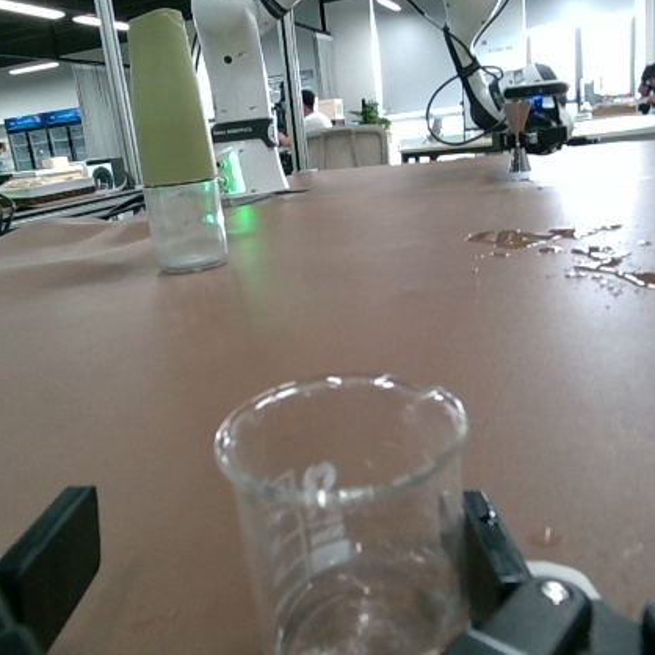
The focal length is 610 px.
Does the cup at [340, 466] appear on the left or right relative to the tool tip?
right
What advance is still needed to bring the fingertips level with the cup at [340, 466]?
1.5 centimetres
